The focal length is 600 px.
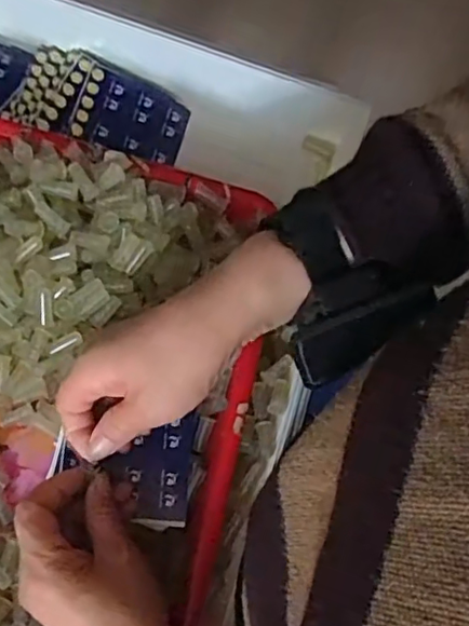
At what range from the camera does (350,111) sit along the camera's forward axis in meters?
0.501

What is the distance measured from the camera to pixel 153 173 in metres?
0.428

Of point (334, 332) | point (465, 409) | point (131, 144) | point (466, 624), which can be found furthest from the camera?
point (131, 144)

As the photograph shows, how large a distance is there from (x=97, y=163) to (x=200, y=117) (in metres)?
0.125

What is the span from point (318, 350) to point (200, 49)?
0.276 meters

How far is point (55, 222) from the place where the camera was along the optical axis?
1.287ft

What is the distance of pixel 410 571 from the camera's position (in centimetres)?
18.8

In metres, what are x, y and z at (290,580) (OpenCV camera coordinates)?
(0.026, 0.122, 0.263)

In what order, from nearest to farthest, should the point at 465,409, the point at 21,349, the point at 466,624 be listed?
the point at 466,624 → the point at 465,409 → the point at 21,349

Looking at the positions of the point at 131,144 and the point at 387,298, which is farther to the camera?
the point at 131,144

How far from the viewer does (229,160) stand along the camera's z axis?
0.502 m

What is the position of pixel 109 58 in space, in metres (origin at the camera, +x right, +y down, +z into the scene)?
(-0.098, -0.187, 0.500)

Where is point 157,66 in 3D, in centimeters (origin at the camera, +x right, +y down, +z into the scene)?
(-6.1, -17.8, 49.5)

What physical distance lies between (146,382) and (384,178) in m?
0.150

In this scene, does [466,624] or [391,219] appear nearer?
[466,624]

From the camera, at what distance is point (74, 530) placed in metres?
0.336

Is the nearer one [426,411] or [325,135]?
[426,411]

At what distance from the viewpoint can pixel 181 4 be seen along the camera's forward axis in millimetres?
495

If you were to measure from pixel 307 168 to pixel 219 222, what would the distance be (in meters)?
0.114

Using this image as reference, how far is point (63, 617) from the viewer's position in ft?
0.930

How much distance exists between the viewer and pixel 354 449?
33.7cm

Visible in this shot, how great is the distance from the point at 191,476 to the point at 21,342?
0.465 feet

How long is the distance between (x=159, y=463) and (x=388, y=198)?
0.198m
